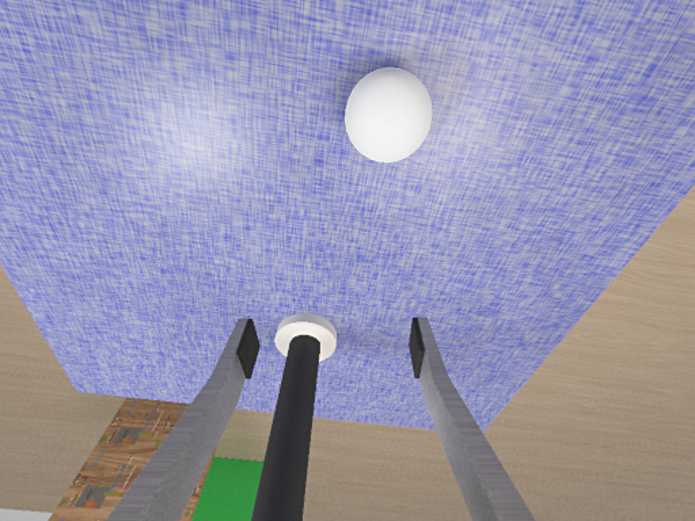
Estimate how far the ball @ (388, 114) lies from the surface at (228, 430) in the physical scene.
a) 1540 millimeters b) 2499 millimeters
-> b
Estimate the camera's range to the ball @ (388, 114).
a) 389 millimeters b) 228 millimeters c) 134 millimeters d) 78 millimeters
-> b
Next: the surface at (136, 223) or the surface at (159, 59), which is closer to the camera?
a) the surface at (136, 223) b) the surface at (159, 59)
-> b
Depth-wise, which is further back, the surface at (477, 376) or the surface at (326, 457)?
a) the surface at (326, 457) b) the surface at (477, 376)
-> a
how far away is the surface at (422, 272) from the camera in this shot
a) 400 millimeters b) 176 millimeters c) 266 millimeters d) 117 millimeters
-> a
